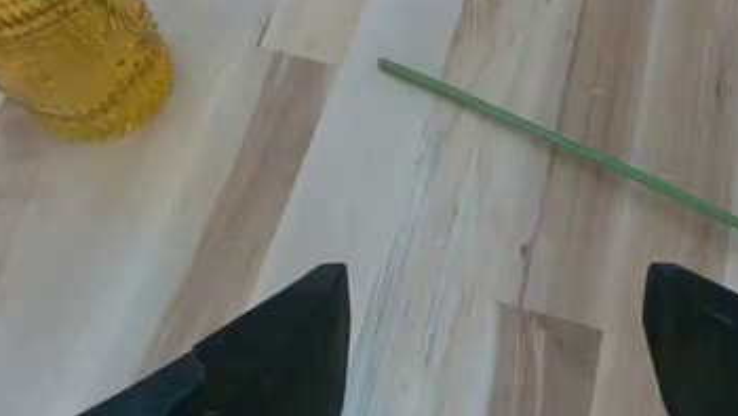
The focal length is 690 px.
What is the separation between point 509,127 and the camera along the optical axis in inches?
11.30

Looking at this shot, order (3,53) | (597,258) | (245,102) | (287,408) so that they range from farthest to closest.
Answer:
(245,102), (597,258), (3,53), (287,408)

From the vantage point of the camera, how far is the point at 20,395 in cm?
25.5

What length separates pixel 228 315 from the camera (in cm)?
26.2

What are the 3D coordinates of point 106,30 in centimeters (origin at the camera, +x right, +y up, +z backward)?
(-9.3, 6.3, -25.0)

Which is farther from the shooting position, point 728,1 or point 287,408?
point 728,1

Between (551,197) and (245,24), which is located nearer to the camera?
(551,197)

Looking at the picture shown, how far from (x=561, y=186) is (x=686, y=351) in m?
0.19

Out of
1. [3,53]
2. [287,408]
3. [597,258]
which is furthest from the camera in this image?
[597,258]

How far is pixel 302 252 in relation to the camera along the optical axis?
27.0cm

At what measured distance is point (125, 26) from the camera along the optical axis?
0.26 m

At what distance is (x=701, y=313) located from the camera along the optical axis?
0.276 feet

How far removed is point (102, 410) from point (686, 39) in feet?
1.00

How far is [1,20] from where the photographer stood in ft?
0.73

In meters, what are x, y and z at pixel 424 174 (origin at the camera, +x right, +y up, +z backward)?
(0.024, 0.014, -0.281)

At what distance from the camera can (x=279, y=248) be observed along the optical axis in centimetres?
27.2

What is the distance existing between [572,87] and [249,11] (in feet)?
0.49

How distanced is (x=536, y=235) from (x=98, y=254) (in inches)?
6.72

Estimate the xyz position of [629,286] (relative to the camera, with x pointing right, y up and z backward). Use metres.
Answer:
(0.102, -0.030, -0.259)

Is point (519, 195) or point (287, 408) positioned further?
point (519, 195)

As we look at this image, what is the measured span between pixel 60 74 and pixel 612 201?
215 mm

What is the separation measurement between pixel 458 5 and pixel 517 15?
0.03m

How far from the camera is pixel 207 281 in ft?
0.88
